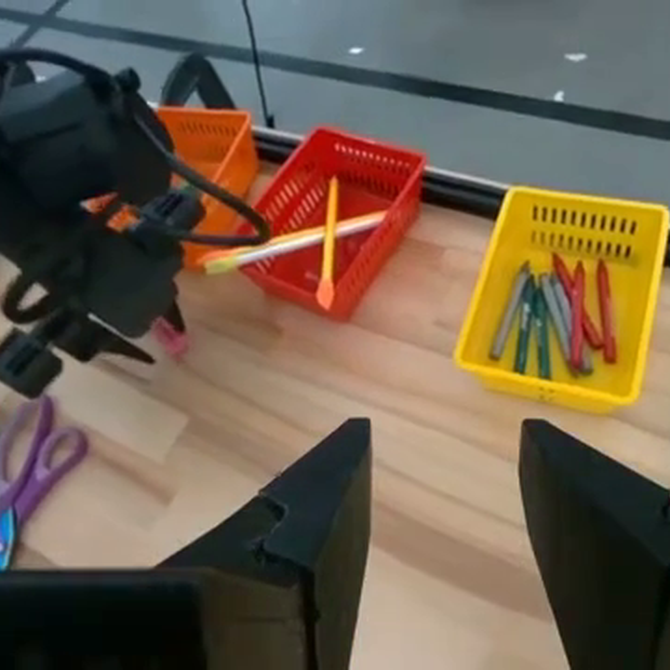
To land the fingertips on the red slotted plastic bin near x=376, y=168, translate the gripper 2.6cm left, 0.9cm up and 43.7cm forward.
Straight-line range from the fingertips to the yellow bin near x=583, y=226: 37.7cm.
